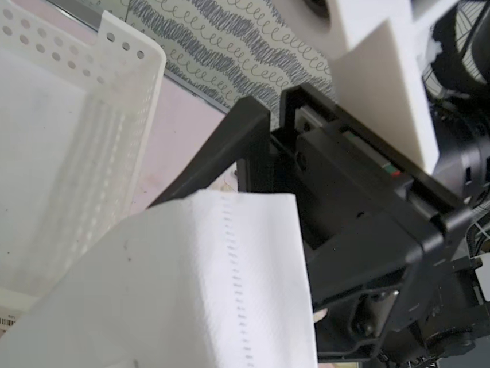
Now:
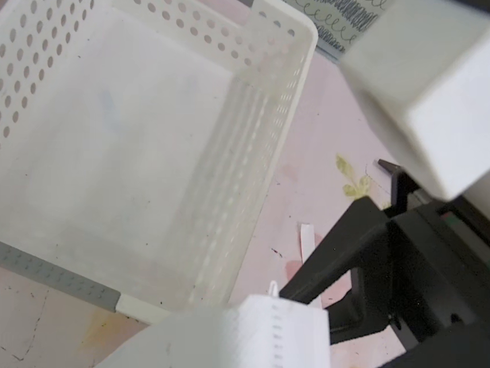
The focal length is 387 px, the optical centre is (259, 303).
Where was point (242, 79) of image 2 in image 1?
[97, 96]
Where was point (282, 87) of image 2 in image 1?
[138, 104]
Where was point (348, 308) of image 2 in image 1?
moved
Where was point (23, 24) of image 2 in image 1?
out of view
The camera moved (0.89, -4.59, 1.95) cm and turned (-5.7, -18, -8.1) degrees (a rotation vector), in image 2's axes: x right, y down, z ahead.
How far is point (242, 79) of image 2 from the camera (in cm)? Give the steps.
Match in image 1: (97, 96)
Lens distortion: small, but non-square pixels can throw off triangulation
Depth ≈ 41.3 cm
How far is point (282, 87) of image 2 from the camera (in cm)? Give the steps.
Match in image 1: (138, 104)
Lens distortion: small, but non-square pixels can throw off triangulation
Depth ≈ 40.0 cm
